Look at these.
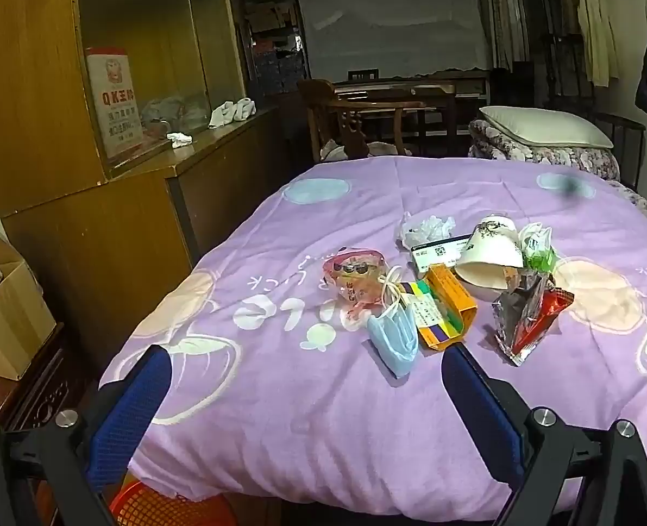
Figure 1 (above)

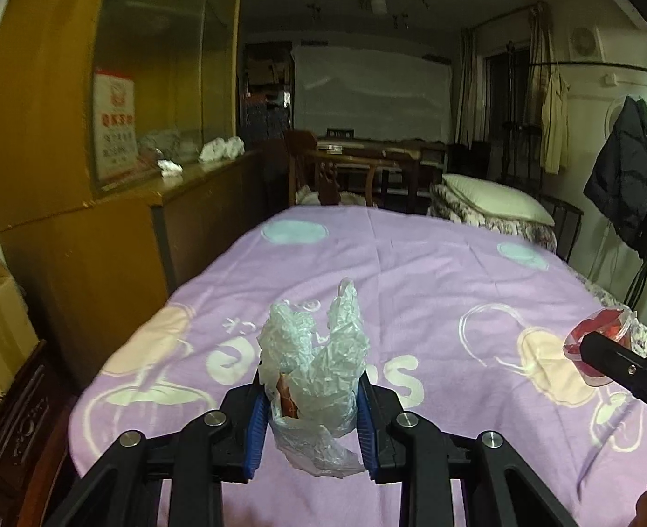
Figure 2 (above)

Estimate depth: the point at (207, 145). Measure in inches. 35.2 in
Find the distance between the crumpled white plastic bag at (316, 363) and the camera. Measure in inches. 3.8 in
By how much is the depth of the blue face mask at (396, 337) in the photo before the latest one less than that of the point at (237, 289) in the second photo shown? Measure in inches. 4.9 in
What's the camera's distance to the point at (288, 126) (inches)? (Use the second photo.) 126.4 in
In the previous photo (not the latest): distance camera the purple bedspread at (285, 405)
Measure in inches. 11.3 in
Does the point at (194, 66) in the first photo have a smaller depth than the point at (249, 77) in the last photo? yes
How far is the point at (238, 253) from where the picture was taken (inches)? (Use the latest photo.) 22.7 in
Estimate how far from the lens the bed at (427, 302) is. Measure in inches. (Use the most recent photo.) 16.7 in
